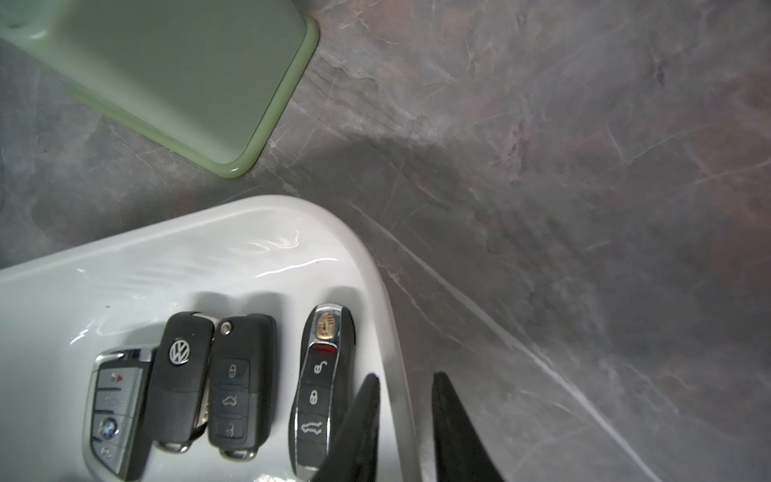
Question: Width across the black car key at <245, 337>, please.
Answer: Looks like 3.3 cm.

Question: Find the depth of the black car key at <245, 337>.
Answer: Approximately 14.9 cm.

